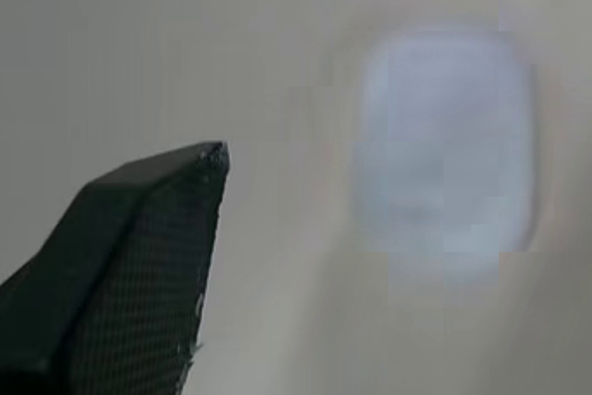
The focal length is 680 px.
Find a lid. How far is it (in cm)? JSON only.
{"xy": [447, 142], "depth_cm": 13.0}
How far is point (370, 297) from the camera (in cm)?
12.0
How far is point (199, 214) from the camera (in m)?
0.090
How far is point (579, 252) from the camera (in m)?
0.118
